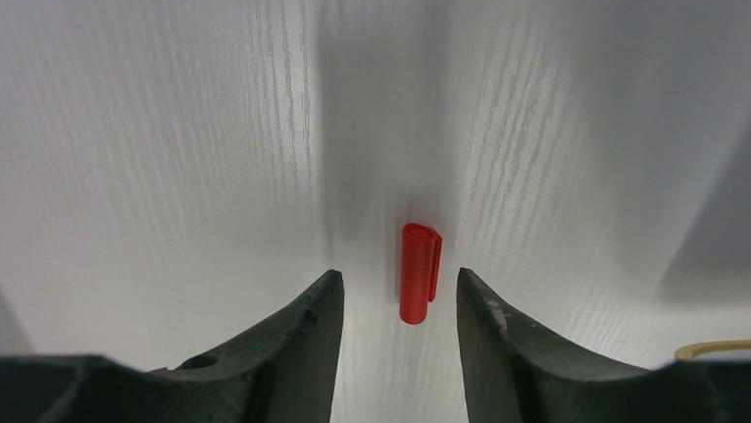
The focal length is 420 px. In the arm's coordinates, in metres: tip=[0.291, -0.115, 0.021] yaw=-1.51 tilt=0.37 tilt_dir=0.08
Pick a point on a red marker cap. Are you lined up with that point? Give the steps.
Red marker cap: at (422, 238)
Spot straight below the gripper: (398, 264)
Gap right in the image ≈ 0.008 m
Gap up in the image ≈ 0.013 m
Image right, in the arm's axes = (cos(yaw), sin(yaw)) = (cos(-1.51), sin(-1.51)) = (0.061, -0.998)
Image up, in the arm's axes = (-sin(yaw), cos(yaw)) = (0.998, 0.061)
Move = gap right × image right + gap up × image up = 0.008 × (0.061, -0.998) + 0.013 × (0.998, 0.061) = (0.013, -0.007) m
New position = tip + move = (0.291, -0.115) + (0.013, -0.007) = (0.304, -0.122) m
Length of the move = √(0.013² + (-0.007)²) = 0.015 m
Lined up (within 0.02 m)? 0.015 < 0.02, so yes
